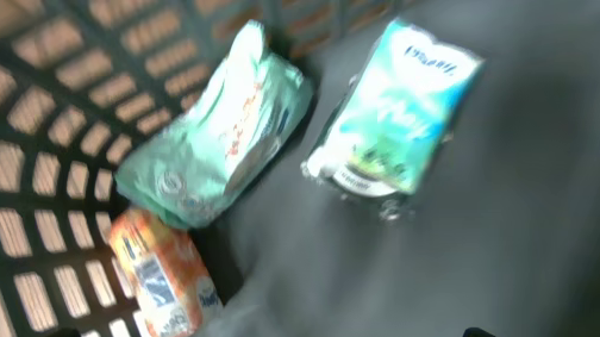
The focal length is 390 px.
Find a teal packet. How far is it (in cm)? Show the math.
Location: (187, 173)
Opposite edges: (152, 211), (285, 61)
Size in pixels = √((285 - 152)² + (211 - 61)²) = 200 px
Actual size ≈ 10.8 cm
Depth = focal length × actual size / size in pixels = 390 × 10.8 / 200 = 21.1 cm
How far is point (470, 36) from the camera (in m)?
0.24
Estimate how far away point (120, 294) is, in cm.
22.6
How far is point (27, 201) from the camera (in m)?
0.18
